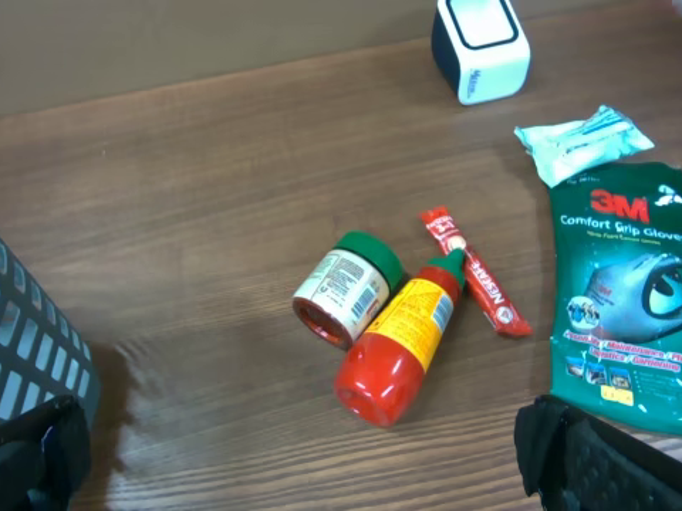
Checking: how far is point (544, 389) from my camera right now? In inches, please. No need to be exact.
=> Somewhere near 16 in.
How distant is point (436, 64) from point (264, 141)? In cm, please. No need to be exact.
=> I'd say 26 cm.
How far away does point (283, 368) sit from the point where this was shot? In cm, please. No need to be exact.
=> Around 41 cm.
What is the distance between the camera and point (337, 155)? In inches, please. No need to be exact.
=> Depth: 21 in.
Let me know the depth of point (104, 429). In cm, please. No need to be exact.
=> It's 38 cm away.
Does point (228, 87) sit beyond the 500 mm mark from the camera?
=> yes
